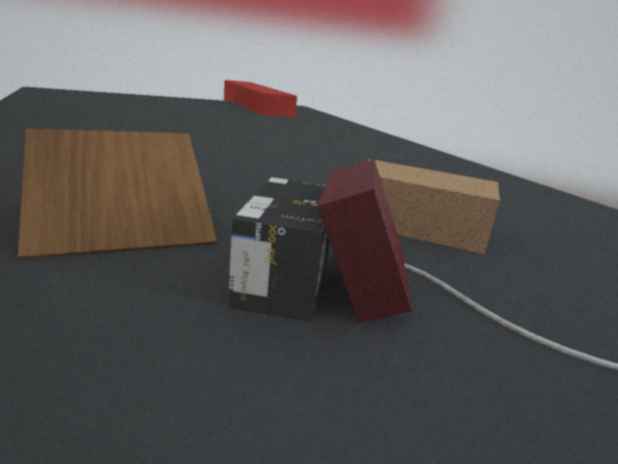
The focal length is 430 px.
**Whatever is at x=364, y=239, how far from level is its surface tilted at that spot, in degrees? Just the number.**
90

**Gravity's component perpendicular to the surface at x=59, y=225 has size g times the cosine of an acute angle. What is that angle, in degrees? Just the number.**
28

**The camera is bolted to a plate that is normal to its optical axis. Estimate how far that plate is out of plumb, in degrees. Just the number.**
21

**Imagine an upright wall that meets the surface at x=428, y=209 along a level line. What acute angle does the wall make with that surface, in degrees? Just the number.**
0

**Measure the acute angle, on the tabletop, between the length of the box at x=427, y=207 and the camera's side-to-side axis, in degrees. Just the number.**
21

